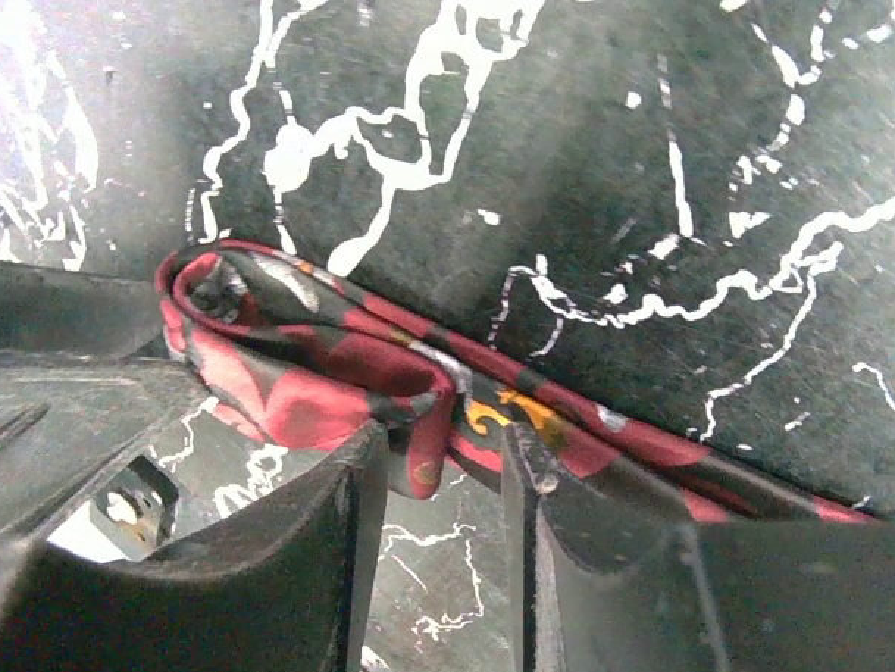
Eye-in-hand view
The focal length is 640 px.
(1) State the distance between the gripper fingertips and the limp red-and-black patterned fabric necktie located at <315, 359>. Use inches.
Solution: Distance is 1.5 inches.
